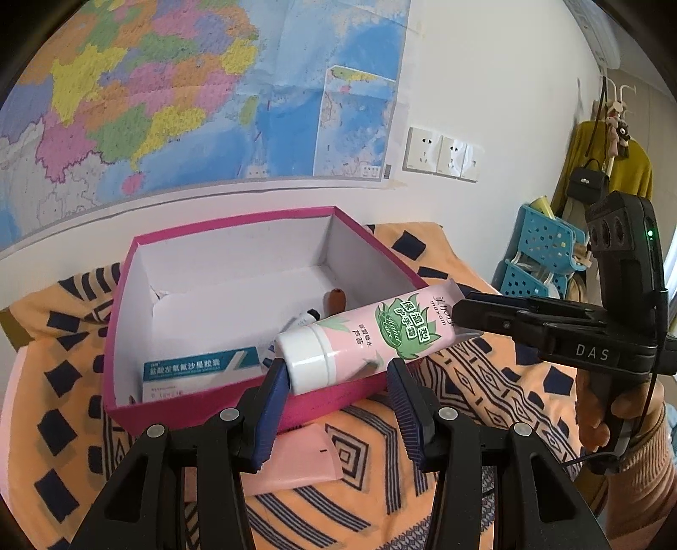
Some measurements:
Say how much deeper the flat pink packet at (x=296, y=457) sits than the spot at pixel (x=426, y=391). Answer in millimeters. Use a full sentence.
The offset in depth of the flat pink packet at (x=296, y=457) relative to the spot at pixel (x=426, y=391) is 97 millimetres.
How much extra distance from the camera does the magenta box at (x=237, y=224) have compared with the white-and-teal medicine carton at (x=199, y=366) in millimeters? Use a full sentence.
How much farther the magenta box at (x=237, y=224) is than the white-and-teal medicine carton at (x=199, y=366) from the camera: 111 millimetres.
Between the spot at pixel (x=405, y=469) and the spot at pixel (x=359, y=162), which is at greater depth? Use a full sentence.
Given the spot at pixel (x=405, y=469) and the spot at pixel (x=359, y=162), the farther one from the lens is the spot at pixel (x=359, y=162).
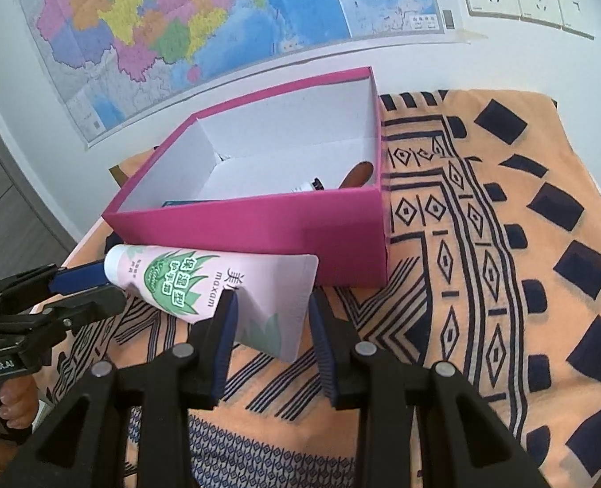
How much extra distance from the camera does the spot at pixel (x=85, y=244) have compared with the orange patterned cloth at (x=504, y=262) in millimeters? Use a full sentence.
How much farther the spot at pixel (x=85, y=244) is than the orange patterned cloth at (x=504, y=262) from the camera: 253 millimetres.
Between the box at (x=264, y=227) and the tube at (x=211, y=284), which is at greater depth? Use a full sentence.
Given the box at (x=264, y=227) and the tube at (x=211, y=284), the farther one from the lens is the box.
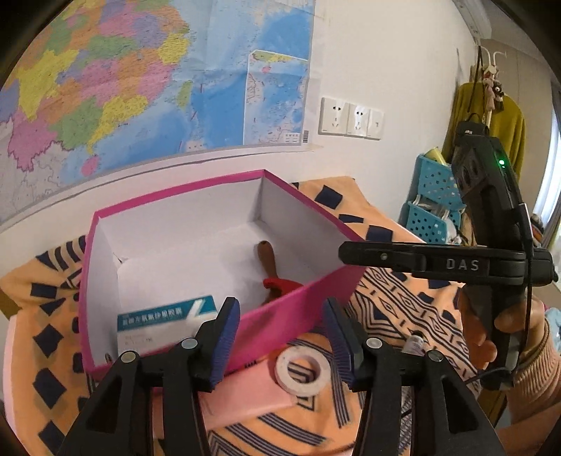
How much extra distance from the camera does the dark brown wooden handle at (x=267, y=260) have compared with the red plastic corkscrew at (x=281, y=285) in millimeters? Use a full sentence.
How much farther the dark brown wooden handle at (x=267, y=260) is than the red plastic corkscrew at (x=281, y=285) from the camera: 56 millimetres.
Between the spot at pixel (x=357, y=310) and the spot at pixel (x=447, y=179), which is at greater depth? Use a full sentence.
Given the spot at pixel (x=357, y=310) and the spot at pixel (x=447, y=179), the farther one from the lens is the spot at pixel (x=447, y=179).
